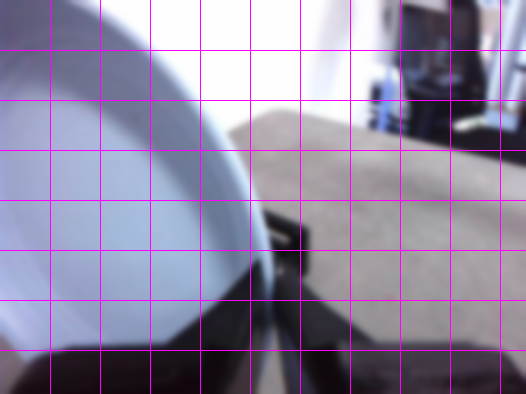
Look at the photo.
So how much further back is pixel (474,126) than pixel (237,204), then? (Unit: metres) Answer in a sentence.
The extra depth of pixel (474,126) over pixel (237,204) is 1.541 m.
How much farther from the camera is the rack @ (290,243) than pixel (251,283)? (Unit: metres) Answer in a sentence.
Along the viewing axis, the rack @ (290,243) lies beyond pixel (251,283) by 0.388 m.
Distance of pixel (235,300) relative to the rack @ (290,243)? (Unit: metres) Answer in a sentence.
The rack @ (290,243) and pixel (235,300) are 0.402 m apart.
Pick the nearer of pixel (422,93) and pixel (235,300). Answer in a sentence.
When pixel (422,93) and pixel (235,300) are compared by distance to the camera, the closer is pixel (235,300).
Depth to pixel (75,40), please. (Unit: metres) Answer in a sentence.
The z-distance from the camera to pixel (75,40) is 0.134 m.
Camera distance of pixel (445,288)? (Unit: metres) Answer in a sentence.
The picture puts pixel (445,288) at a depth of 0.497 m.
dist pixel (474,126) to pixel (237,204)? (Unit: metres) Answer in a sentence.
Pixel (237,204) lies at a distance from pixel (474,126) of about 1.825 m.
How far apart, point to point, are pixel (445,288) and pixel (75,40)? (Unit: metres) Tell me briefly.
Straight-line distance, pixel (445,288) to pixel (75,40): 0.504 m.
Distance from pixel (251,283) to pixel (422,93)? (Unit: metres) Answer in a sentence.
Pixel (422,93) and pixel (251,283) are 1.435 m apart.
